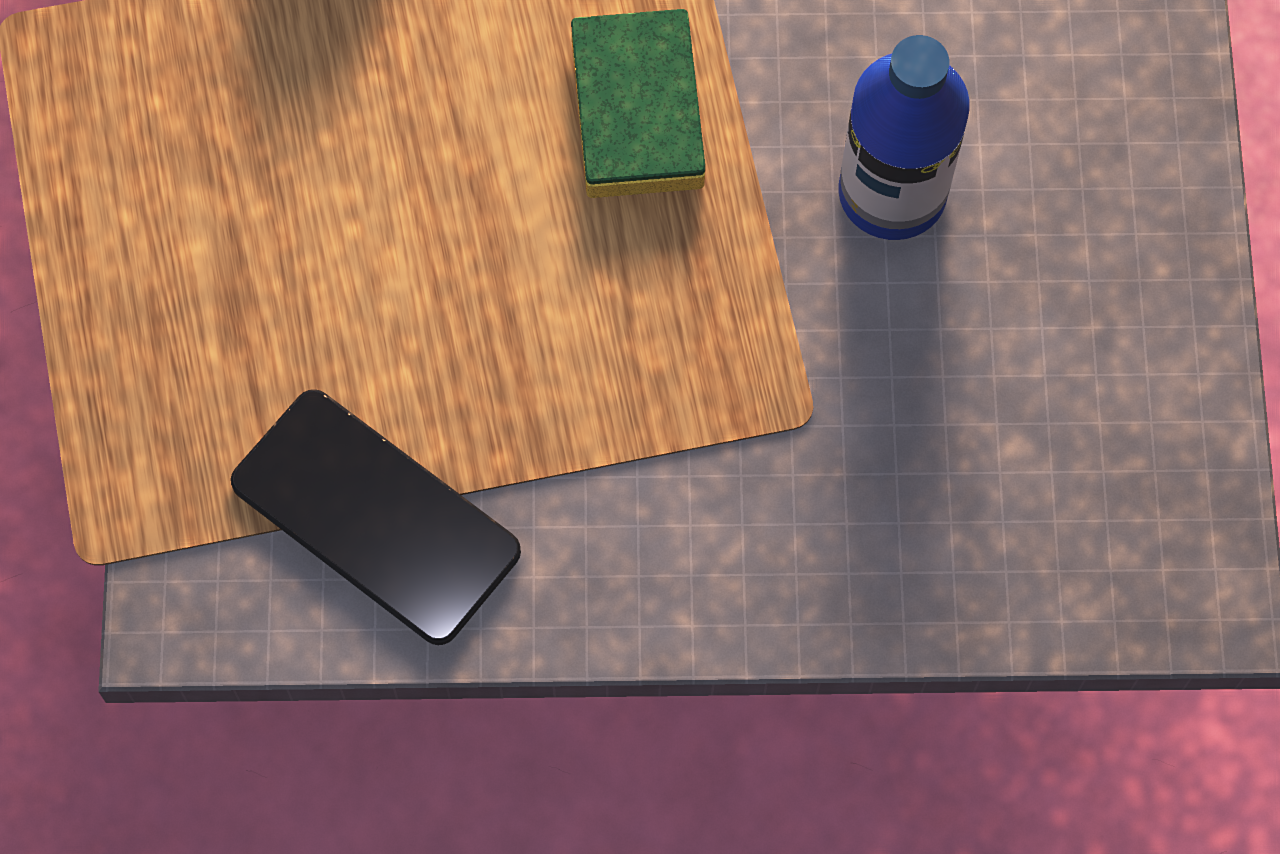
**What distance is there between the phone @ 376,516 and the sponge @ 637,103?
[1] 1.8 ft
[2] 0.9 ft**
[2] 0.9 ft

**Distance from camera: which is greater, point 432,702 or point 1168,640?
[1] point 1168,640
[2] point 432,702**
[2] point 432,702

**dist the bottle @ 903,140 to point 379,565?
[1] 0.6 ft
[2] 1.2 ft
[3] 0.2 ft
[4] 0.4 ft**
[2] 1.2 ft

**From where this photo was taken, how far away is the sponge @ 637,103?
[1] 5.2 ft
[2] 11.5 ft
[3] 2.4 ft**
[1] 5.2 ft

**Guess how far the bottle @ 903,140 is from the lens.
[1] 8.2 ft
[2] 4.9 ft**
[2] 4.9 ft

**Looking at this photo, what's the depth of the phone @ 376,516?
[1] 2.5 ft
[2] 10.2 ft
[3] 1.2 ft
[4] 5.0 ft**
[4] 5.0 ft

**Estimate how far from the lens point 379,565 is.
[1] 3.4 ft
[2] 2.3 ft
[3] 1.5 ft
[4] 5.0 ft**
[4] 5.0 ft

